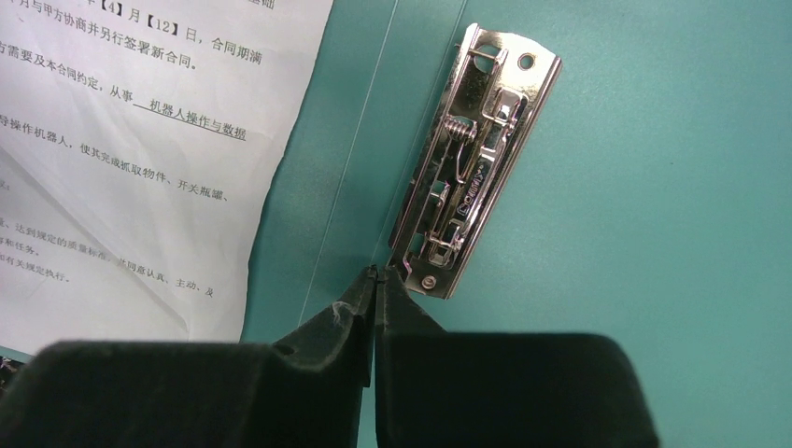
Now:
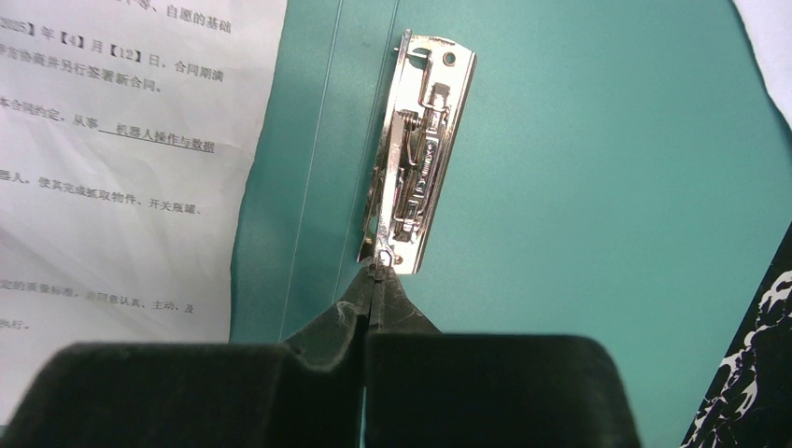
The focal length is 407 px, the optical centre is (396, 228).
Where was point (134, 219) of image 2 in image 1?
[164, 197]
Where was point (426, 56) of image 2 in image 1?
[494, 57]
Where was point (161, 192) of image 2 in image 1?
[189, 174]
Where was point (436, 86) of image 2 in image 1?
[503, 94]
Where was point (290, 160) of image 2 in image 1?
[325, 157]
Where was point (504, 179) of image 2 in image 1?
[571, 210]
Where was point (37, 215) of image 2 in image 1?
[77, 180]
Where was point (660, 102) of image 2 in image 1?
out of view
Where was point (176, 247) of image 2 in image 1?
[202, 231]
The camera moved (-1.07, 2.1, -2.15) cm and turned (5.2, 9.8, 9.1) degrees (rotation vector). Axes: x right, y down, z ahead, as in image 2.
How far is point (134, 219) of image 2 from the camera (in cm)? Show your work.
In image 1: (164, 197)
Lens distortion: small
Corrected for the turn = (164, 197) rotated by (-5.2, -9.8, -9.1) degrees = (61, 280)
Disparity in x = 61 − 134 = -73 px
Pixels from centre = 61 − 396 = -335 px
Depth = (focal length × move right − pixels from centre × move ahead) / disparity = (407 × (-1.07) − (-335) × (-2.15)) / (-73) = (-435.49 − 720.25) / (-73) = -1155.74 / (-73) = 15.8 cm
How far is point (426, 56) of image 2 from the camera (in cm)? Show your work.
In image 1: (494, 57)
Lens distortion: small
Corrected for the turn = (494, 57) rotated by (-5.2, -9.8, -9.1) degrees = (397, 95)
Disparity in y = 95 − 56 = 39 px
Pixels from centre = 95 − 228 = -133 px
Depth = (focal length × move down − pixels from centre × move ahead) / disparity = (407 × 2.1 − (-133) × (-2.15)) / 39 = (854.7 − 285.95) / 39 = 568.75 / 39 = 14.6 cm
